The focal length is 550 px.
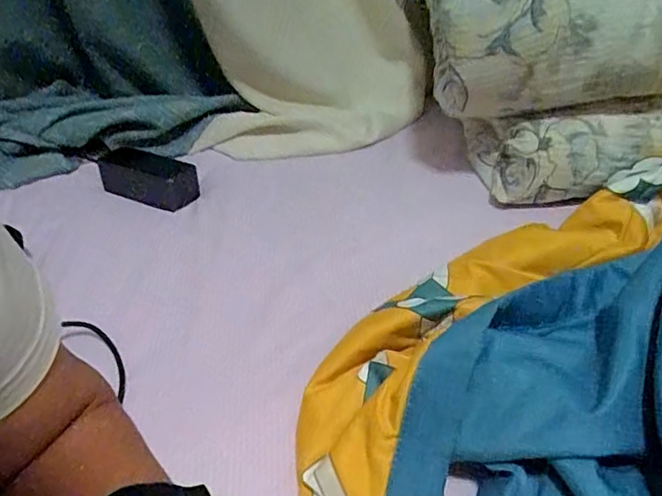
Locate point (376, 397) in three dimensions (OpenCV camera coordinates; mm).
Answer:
(33, 110, 400)

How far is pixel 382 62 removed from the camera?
85.1 cm

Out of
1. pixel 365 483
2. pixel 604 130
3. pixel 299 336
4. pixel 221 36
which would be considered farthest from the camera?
pixel 221 36

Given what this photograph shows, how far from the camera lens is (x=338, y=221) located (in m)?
0.71

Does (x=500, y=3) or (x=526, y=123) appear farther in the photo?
(x=526, y=123)

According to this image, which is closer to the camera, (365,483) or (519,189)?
(365,483)

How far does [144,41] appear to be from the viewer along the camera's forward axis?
2.680ft

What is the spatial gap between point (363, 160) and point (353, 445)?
43.8 cm

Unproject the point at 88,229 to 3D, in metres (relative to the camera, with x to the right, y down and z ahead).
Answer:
(-0.332, -0.025, 0.748)

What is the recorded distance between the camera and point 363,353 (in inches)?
17.68

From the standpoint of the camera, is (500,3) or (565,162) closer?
(500,3)

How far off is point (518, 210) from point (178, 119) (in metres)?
0.48

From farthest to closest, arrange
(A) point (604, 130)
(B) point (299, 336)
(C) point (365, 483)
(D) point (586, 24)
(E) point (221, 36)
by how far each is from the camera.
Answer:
(E) point (221, 36) → (B) point (299, 336) → (A) point (604, 130) → (D) point (586, 24) → (C) point (365, 483)

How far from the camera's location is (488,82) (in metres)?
0.56

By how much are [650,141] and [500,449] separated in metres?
0.40

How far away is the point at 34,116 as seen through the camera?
2.490 feet

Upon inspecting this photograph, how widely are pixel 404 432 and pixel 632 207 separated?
33.5 cm

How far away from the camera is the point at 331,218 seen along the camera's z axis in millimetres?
719

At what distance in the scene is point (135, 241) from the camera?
0.74m

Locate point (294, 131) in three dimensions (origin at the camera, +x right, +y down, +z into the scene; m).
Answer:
(-0.052, -0.165, 0.774)

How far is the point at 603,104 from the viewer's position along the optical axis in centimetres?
57.5

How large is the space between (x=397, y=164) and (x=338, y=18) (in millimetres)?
308

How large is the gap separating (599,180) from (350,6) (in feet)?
1.56
